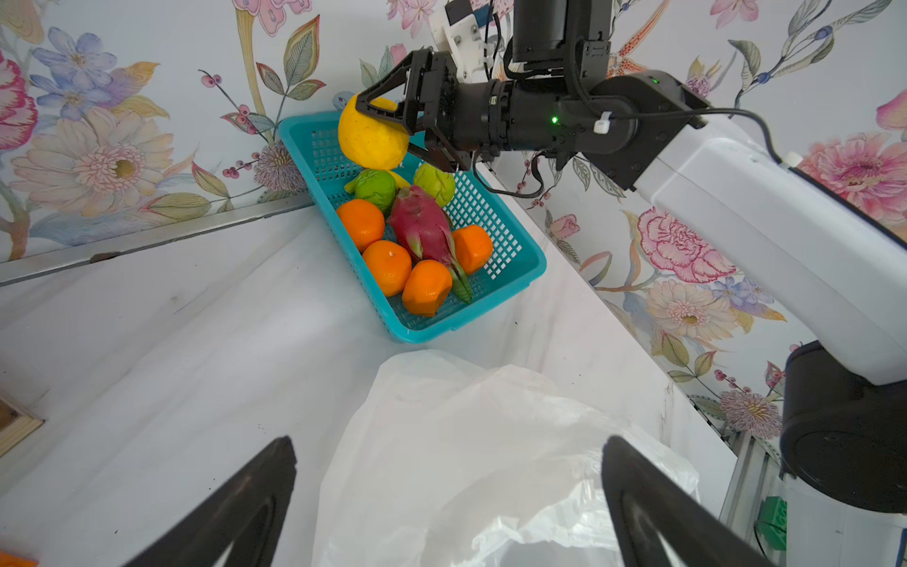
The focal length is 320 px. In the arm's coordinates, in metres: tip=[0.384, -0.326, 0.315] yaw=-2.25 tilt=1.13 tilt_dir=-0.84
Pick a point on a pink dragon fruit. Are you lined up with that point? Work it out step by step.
Pink dragon fruit: at (417, 219)
Going straight down, the gripper lands at: (349, 511)
Error right in the image ≈ 0.031 m
Error up in the image ≈ 0.309 m
Image right, in the arm's axes = (cos(yaw), sin(yaw)) = (cos(-2.25), sin(-2.25)) = (-0.628, -0.778)
Image up, in the arm's axes = (-sin(yaw), cos(yaw)) = (0.778, -0.628)
Move = error right × image right + error up × image up = 0.031 × (-0.628, -0.778) + 0.309 × (0.778, -0.628) = (0.221, -0.218) m
Goal = tip + move = (0.384, -0.326) + (0.221, -0.218) = (0.605, -0.544) m
Length of the move = √(0.221² + (-0.218)²) = 0.310 m
Lined up (within 0.02 m)? 0.310 ≥ 0.02, so no
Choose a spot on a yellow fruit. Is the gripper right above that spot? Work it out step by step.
Yellow fruit: at (373, 140)
Going straight down, the gripper lands at: (349, 511)
Error right in the image ≈ -0.043 m (measured parallel to the ground, though from here the point appears right of the landing spot)
Error up in the image ≈ 0.289 m
Image right, in the arm's axes = (cos(yaw), sin(yaw)) = (cos(-2.25), sin(-2.25)) = (-0.628, -0.778)
Image up, in the arm's axes = (-sin(yaw), cos(yaw)) = (0.778, -0.628)
Move = error right × image right + error up × image up = -0.043 × (-0.628, -0.778) + 0.289 × (0.778, -0.628) = (0.252, -0.148) m
Goal = tip + move = (0.384, -0.326) + (0.252, -0.148) = (0.636, -0.474) m
Length of the move = √(0.252² + (-0.148)²) = 0.292 m
Lined up (within 0.02 m)? 0.292 ≥ 0.02, so no
